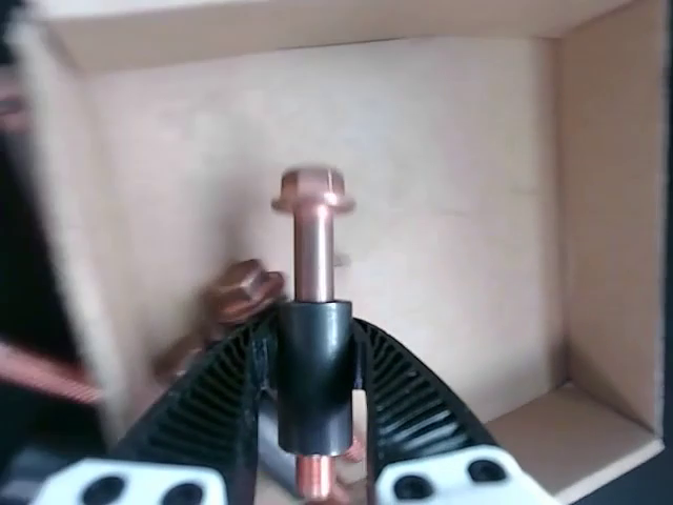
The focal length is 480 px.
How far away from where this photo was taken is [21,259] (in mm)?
142

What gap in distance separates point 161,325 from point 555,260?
0.18 metres

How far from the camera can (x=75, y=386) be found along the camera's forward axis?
0.500ft

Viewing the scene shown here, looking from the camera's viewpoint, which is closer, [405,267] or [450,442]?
[450,442]

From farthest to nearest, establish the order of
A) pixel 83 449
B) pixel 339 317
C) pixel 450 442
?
pixel 83 449, pixel 339 317, pixel 450 442

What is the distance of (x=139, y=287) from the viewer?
0.520 feet

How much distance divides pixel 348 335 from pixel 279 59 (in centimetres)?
10.3

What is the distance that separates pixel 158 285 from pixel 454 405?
4.26 inches

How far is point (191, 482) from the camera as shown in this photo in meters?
0.07

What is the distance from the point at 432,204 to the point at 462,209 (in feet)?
0.05

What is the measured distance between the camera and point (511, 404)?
23.6 centimetres

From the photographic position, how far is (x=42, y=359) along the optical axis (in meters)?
0.15

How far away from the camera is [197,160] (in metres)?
0.16

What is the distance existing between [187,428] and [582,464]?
0.19 m

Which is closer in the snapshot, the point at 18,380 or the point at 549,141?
the point at 18,380

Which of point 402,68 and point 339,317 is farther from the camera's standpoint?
point 402,68

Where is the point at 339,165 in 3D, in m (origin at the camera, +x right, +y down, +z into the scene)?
(0.003, -0.031, 0.183)

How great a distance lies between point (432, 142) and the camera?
19.9 cm

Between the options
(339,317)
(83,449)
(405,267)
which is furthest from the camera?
(405,267)

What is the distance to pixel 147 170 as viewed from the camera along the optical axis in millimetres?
156

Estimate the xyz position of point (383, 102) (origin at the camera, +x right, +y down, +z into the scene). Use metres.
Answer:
(0.020, -0.056, 0.187)

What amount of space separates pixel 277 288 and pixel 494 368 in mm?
121

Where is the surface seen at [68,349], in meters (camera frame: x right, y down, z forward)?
(-0.083, 0.033, 0.151)
